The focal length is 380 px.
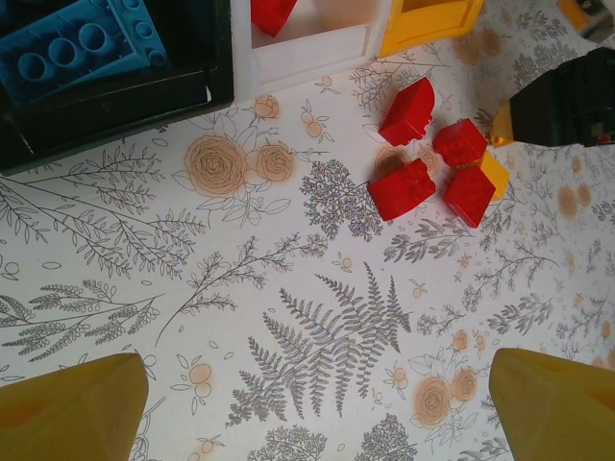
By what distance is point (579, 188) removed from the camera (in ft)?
1.47

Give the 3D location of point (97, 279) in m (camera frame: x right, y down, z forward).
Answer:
(-0.117, 0.026, 0.204)

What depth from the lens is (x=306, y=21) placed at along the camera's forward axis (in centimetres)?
28.0

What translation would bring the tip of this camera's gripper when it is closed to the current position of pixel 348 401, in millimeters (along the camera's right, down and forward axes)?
(25, 89, 176)

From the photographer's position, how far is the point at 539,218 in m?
0.40

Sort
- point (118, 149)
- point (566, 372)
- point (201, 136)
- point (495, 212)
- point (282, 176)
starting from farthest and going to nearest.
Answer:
point (495, 212)
point (282, 176)
point (201, 136)
point (118, 149)
point (566, 372)

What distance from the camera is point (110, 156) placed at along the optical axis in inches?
8.37

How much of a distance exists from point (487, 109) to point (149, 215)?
1.108 feet

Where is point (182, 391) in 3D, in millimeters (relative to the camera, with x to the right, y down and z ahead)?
(-76, 94, 218)

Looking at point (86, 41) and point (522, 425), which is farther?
point (86, 41)

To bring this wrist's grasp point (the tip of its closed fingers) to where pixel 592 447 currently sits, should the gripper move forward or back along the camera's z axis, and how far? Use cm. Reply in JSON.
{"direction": "back", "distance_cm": 3.2}

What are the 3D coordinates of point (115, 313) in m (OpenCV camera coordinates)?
(-0.108, 0.046, 0.206)

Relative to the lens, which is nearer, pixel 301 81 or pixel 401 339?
pixel 301 81

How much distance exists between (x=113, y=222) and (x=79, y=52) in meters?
0.09

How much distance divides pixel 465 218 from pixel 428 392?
14.8cm

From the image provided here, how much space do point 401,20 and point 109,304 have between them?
0.881ft

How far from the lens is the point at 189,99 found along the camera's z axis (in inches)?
7.89

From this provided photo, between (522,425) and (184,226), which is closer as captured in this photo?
(522,425)

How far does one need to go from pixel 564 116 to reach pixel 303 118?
0.678ft

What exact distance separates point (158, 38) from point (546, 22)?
46.8 centimetres

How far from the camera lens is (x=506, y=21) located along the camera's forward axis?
41.1 centimetres

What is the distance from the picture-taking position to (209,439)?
0.22 m

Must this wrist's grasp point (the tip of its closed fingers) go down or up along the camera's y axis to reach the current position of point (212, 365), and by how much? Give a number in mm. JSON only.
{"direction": "down", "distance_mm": 48}

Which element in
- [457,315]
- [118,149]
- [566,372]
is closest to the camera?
[566,372]

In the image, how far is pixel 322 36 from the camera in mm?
235

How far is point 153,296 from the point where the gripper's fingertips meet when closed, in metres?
0.15

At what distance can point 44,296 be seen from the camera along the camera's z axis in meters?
0.19
